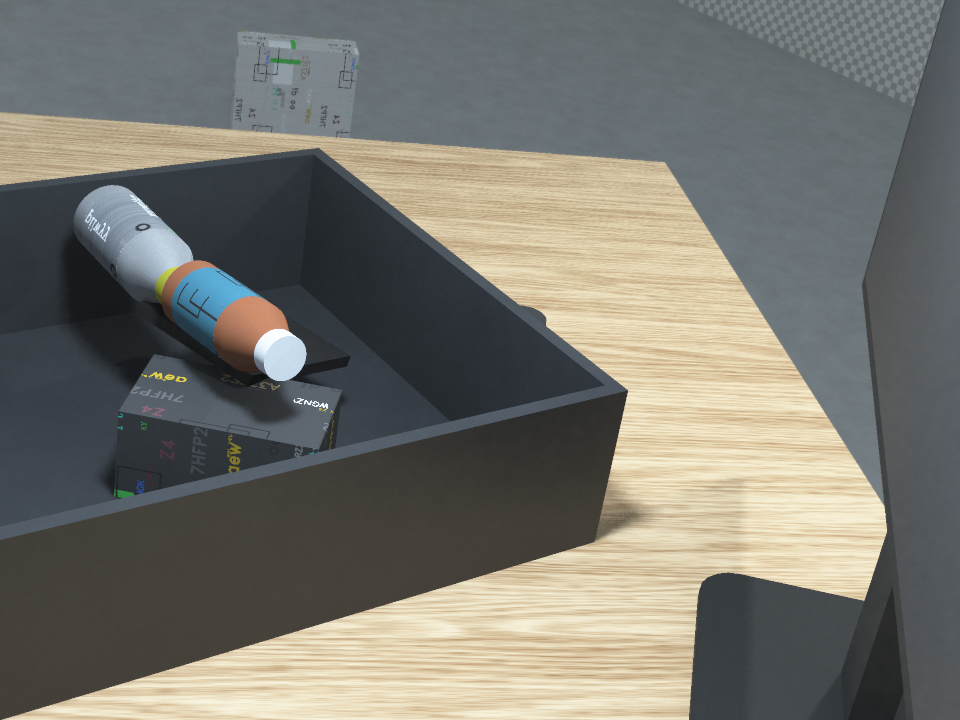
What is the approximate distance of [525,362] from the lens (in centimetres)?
113.5

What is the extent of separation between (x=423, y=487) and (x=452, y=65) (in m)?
3.585

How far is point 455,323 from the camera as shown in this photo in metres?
1.197

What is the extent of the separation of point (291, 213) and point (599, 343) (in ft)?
0.898

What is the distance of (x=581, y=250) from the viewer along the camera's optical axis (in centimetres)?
152.8

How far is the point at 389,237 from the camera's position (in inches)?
49.26

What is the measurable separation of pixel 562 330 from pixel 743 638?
1.346 feet

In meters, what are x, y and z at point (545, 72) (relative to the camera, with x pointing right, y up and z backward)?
(0.179, 0.785, -4.539)

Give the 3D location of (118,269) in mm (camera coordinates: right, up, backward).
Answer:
(-248, 62, -1140)

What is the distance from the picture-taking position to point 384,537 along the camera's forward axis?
100.0 cm

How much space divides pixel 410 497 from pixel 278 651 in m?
0.119

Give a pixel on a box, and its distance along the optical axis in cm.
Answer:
(214, 425), 105.0 cm

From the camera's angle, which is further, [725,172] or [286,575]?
[725,172]

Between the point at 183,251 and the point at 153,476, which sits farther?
the point at 183,251

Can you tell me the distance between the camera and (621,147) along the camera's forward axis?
162.72 inches

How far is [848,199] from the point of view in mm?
4055

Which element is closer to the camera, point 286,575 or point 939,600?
point 939,600

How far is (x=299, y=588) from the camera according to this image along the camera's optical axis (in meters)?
0.979
